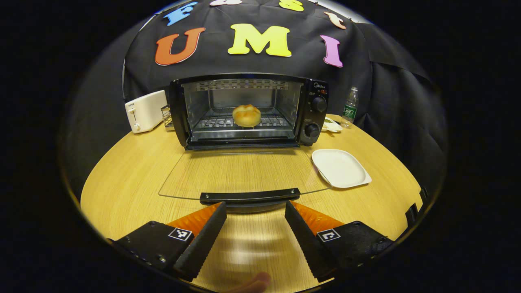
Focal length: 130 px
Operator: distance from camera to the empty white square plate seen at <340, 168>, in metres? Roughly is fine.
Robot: 0.24
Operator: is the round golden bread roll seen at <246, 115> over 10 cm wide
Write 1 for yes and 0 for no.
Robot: 0
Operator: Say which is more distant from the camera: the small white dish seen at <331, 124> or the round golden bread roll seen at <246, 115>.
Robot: small white dish
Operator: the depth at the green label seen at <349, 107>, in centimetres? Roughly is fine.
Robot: 40
